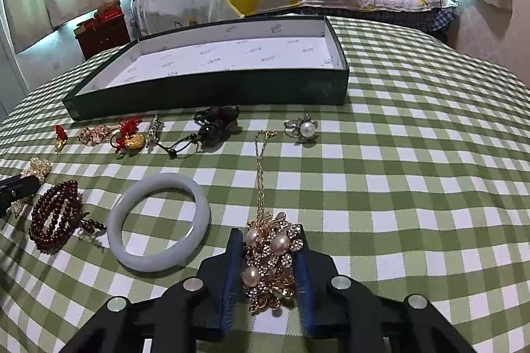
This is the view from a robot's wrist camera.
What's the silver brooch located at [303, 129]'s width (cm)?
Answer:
2.3 centimetres.
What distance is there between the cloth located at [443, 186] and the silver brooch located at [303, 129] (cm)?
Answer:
10.9 centimetres.
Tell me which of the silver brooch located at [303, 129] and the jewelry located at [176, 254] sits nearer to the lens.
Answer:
The jewelry.
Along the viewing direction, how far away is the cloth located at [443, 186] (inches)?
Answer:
5.6 inches.
